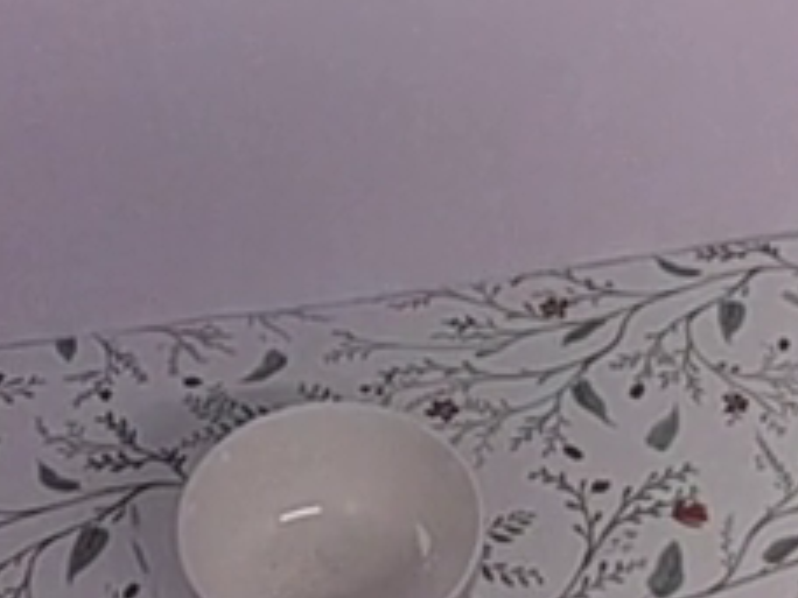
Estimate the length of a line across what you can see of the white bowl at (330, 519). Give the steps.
Real span ≈ 11.5 cm
Edges: (180, 533), (481, 533)
Apparent span = 481 − 180 = 301 px
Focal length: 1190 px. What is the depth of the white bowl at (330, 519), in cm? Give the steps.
Distance from the camera = focal length × real span / apparent span = 1190 × 11.5 / 301 = 45.5 cm
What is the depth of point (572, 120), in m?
0.59
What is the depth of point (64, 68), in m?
0.49
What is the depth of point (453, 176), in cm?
58.5
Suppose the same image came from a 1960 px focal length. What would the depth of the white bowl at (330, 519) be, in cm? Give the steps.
Distance from the camera = focal length × real span / apparent span = 1960 × 11.5 / 301 = 74.9 cm
